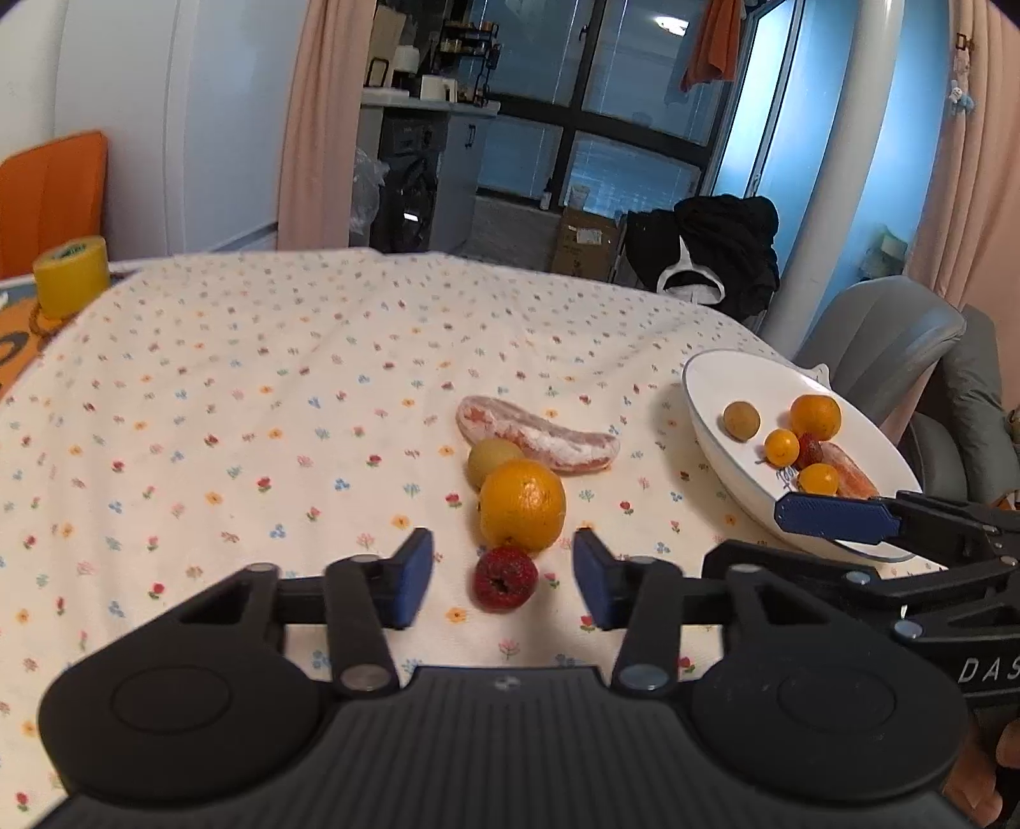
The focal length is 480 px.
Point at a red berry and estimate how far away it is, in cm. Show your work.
Position in the image: (506, 579)
Opposite edges: (474, 569), (534, 592)
Apparent size = √((534 − 474)² + (592 − 569)²) = 64 px
Actual size ≈ 2.4 cm
Distance from the camera = focal length × actual size ÷ apparent size = 480 × 2.4 ÷ 64 = 18.0 cm
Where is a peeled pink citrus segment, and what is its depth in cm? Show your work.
Position in the image: (539, 439)
Opposite edges: (455, 413), (612, 462)
Apparent size = √((612 − 455)² + (462 − 413)²) = 164 px
Actual size ≈ 8.6 cm
Distance from the camera = focal length × actual size ÷ apparent size = 480 × 8.6 ÷ 164 = 25.2 cm
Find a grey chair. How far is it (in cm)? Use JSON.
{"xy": [893, 332], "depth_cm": 81.3}
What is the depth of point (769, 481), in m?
0.268
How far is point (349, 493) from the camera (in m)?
0.205
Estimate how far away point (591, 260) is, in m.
2.316
